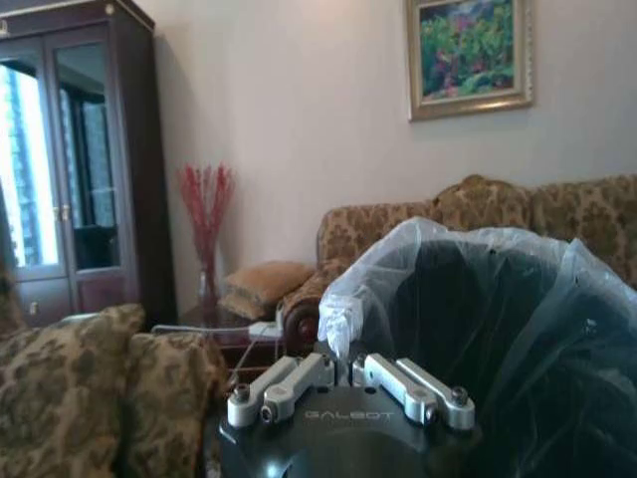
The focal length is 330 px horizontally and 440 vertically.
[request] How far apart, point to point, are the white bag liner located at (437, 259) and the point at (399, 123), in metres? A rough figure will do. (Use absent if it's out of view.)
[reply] Approx. 2.1 metres.
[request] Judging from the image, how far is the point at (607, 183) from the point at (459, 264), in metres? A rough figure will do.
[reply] Approx. 2.2 metres.
